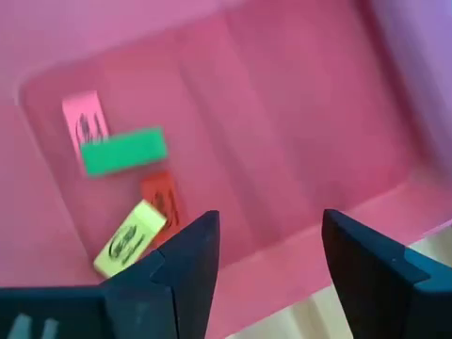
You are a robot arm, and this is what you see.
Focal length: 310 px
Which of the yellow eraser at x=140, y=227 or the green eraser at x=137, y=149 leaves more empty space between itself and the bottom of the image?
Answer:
the green eraser
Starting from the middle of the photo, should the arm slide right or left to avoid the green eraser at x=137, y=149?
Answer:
right
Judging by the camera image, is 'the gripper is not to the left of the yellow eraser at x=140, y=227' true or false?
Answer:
true
